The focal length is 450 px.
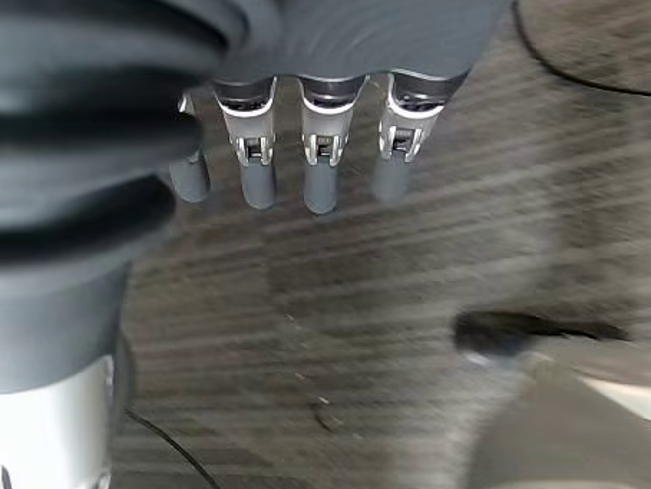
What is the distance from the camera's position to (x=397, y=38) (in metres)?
0.09

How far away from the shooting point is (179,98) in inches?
2.73

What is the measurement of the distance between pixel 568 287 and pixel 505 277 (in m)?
0.07

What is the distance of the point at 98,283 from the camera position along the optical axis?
0.06m

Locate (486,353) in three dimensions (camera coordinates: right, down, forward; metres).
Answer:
(0.200, 0.137, 0.584)

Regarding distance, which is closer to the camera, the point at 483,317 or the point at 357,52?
the point at 357,52

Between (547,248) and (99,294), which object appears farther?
(547,248)

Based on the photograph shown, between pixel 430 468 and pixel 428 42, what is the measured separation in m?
0.67

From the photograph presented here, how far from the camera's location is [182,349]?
768 millimetres

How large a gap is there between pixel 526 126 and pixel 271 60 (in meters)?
0.55

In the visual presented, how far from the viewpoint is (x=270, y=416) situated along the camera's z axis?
726 mm

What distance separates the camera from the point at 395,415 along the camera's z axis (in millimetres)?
657

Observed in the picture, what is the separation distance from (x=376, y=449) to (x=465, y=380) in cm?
17.2

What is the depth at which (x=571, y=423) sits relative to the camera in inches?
11.08

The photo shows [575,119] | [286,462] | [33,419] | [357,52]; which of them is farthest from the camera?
[286,462]

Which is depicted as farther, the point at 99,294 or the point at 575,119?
the point at 575,119

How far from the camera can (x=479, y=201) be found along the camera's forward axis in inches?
23.40

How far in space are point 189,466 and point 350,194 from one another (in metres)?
0.57

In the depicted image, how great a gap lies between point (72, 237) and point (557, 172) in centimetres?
60.0

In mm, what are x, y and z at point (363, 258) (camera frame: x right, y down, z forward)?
(53, 21, 647)

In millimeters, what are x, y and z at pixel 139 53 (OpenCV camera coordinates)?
(-23, -24, 56)

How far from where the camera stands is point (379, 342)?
0.65 m

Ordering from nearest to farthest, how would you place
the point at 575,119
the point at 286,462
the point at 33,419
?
the point at 33,419
the point at 575,119
the point at 286,462
